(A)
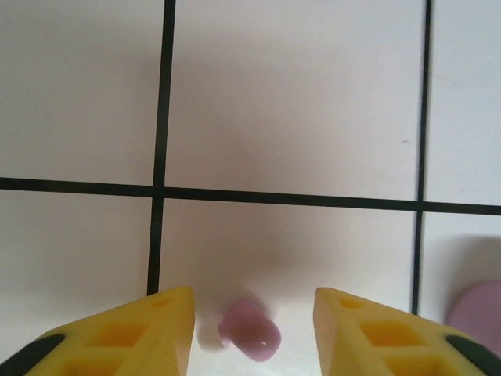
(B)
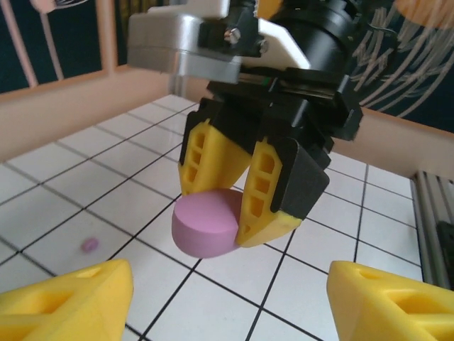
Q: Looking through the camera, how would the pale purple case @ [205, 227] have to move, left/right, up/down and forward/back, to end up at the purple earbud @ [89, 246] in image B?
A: 17.3 centimeters left, 7.0 centimeters down and 22.3 centimeters forward.
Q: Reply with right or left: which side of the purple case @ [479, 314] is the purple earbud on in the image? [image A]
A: Left.
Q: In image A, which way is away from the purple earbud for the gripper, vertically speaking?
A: Up.
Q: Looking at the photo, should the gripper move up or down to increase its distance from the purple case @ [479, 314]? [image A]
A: Up.
